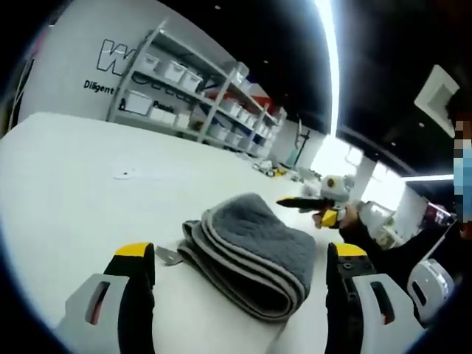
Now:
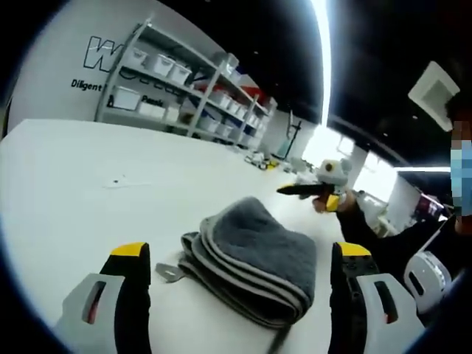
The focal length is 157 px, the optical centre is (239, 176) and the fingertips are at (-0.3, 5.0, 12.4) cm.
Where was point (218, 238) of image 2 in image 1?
[217, 225]
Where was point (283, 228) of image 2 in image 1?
[282, 224]
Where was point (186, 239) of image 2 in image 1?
[187, 225]
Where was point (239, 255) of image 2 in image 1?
[237, 242]
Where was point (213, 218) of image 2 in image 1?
[214, 208]
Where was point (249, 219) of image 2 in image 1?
[249, 212]
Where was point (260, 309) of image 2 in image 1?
[255, 299]
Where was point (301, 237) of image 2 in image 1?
[300, 232]
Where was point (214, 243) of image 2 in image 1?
[213, 228]
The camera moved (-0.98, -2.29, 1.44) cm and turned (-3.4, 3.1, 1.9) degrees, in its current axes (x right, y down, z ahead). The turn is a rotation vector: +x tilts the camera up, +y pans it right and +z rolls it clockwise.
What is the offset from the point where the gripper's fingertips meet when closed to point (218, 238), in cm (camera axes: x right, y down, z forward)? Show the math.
Match in image 1: (217, 225)
Lens distortion: too large to triangulate
Depth: about 17.3 cm
Right of the camera: about -2.5 cm
Down from the camera: about 7.3 cm
From the fingertips = (right, down, depth) - fingertips = (-2.5, 7.3, 17.3) - (-0.3, 5.0, 12.4) = (-2.2, 2.3, 4.9) cm
Between the fingers? no
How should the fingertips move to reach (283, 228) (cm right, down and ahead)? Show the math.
Match in image 1: (282, 224)
Lens distortion: too large to triangulate
Depth: about 24.9 cm
Right of the camera: about 7.5 cm
Down from the camera: about 8.9 cm
From the fingertips = (right, down, depth) - fingertips = (7.5, 8.9, 24.9) - (-0.3, 5.0, 12.4) = (7.8, 3.9, 12.5) cm
Between the fingers? no
